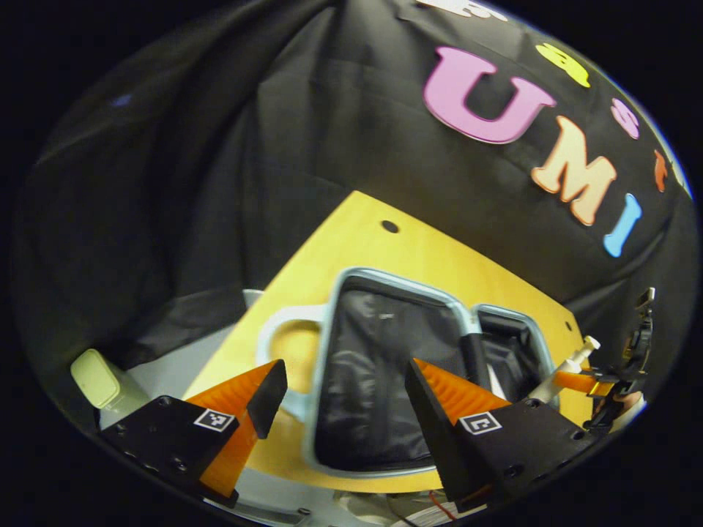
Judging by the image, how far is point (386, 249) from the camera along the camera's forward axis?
20.21 inches

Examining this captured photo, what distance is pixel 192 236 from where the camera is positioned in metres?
0.61

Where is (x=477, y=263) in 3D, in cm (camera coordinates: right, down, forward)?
(38.1, -0.1, 63.5)

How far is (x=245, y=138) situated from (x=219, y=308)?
2.393 ft

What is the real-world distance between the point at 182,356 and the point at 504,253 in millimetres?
1305

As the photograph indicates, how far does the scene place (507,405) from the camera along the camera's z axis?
0.06 metres

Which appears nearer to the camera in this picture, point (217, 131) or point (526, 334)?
point (526, 334)

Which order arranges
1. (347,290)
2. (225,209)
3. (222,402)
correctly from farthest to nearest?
(225,209) → (347,290) → (222,402)

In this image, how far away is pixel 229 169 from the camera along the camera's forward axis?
22.91 inches

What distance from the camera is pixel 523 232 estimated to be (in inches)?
22.90

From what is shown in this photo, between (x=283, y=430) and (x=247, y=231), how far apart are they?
2.544 ft

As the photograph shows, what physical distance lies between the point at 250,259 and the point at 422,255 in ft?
2.24

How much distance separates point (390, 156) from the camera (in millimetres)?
584

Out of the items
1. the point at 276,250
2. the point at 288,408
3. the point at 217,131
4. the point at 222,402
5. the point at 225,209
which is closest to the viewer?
the point at 222,402

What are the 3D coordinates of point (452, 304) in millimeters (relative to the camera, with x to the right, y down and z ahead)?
(165, 76, 350)

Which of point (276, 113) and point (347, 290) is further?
point (276, 113)

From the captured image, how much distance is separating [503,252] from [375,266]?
19.58 inches

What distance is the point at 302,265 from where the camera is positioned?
0.38 meters

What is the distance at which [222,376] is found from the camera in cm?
19.9

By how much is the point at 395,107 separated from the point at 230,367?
69.8cm

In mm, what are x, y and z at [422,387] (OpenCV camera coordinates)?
(37, 73, 101)

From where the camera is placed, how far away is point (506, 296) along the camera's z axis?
560 millimetres
